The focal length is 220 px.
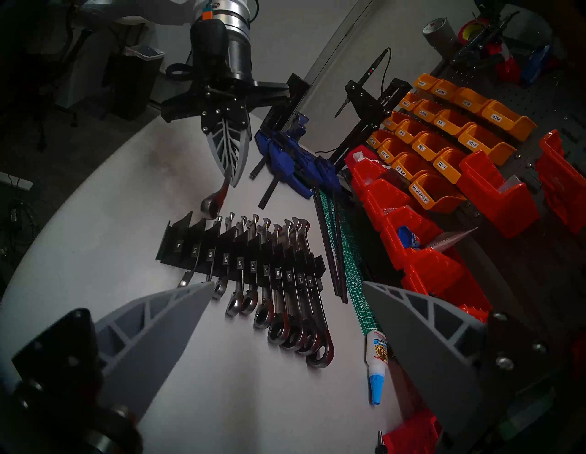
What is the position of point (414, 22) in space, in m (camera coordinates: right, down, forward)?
(1.046, -1.697, 1.472)

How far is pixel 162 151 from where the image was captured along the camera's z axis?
1.189 feet

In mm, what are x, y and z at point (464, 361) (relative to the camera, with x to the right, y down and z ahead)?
(49, 38, 51)

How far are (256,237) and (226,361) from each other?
0.496 feet

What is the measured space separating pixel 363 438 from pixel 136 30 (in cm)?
256.7

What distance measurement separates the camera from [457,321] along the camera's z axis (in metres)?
0.064

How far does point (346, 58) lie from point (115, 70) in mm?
1967

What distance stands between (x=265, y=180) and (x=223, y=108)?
0.270m

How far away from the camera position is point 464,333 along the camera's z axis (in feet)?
0.194

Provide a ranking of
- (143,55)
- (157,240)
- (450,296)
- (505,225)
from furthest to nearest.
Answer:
(143,55) > (450,296) > (505,225) > (157,240)

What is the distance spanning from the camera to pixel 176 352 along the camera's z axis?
0.077 m

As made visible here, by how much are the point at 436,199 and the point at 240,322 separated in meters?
0.515

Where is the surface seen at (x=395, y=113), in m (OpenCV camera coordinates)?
(0.337, -0.353, 0.665)

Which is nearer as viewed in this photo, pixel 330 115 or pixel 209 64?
pixel 209 64

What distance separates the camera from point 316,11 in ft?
5.351

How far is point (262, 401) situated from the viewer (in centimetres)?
19.7

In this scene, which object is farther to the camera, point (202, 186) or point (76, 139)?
point (76, 139)

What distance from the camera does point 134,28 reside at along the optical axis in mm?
1370

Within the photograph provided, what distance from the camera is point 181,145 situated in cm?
40.7

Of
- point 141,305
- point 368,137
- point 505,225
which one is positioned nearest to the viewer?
point 141,305

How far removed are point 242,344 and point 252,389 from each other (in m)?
0.045

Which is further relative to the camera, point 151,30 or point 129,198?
point 151,30
